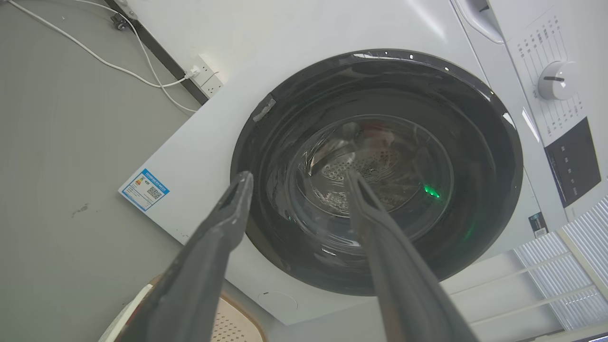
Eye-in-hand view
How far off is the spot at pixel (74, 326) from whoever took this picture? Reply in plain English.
Seen from the camera, the spot at pixel (74, 326) lies at a depth of 37.5 centimetres.
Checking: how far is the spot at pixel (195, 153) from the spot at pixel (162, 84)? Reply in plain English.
A string stretched from the spot at pixel (195, 153) to the spot at pixel (162, 84) would measure 67.6 centimetres.
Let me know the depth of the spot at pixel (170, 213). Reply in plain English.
The distance between the camera and the spot at pixel (170, 213) comes out to 54.3 centimetres.
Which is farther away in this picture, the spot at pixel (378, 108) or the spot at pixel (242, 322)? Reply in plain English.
From the camera's viewpoint, the farther of the spot at pixel (378, 108) and the spot at pixel (242, 322) is the spot at pixel (242, 322).
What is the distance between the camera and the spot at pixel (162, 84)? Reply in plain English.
Relative to the camera, the spot at pixel (162, 84) sits at a depth of 93.8 centimetres.
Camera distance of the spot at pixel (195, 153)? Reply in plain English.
From the viewpoint of this photo, the spot at pixel (195, 153) is 45.5 centimetres away.
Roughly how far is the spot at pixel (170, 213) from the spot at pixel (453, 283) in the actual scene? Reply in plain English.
In the real scene, the spot at pixel (170, 213) and the spot at pixel (453, 283) are separated by 198.1 centimetres, point to point.
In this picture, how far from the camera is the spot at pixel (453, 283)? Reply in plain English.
The spot at pixel (453, 283) is at a depth of 168.5 centimetres.
